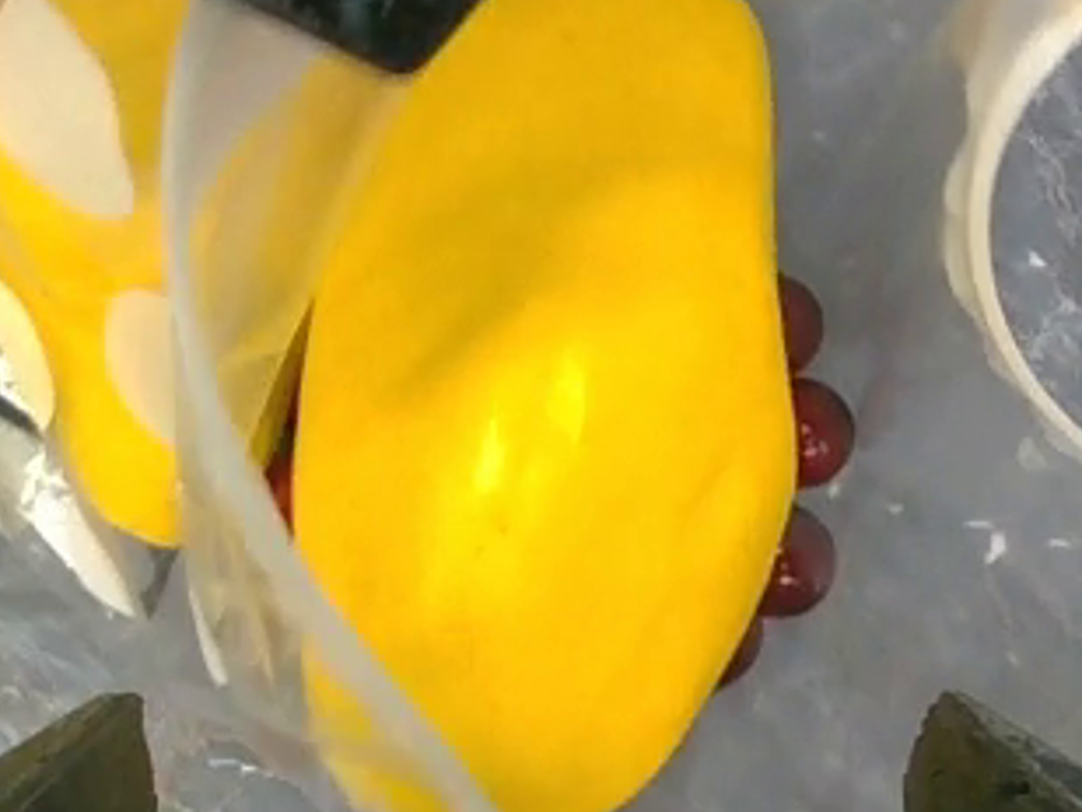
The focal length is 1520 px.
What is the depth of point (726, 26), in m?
0.20
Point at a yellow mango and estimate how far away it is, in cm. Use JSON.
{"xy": [548, 460], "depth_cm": 16.8}
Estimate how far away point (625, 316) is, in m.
0.17
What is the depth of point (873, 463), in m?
0.35
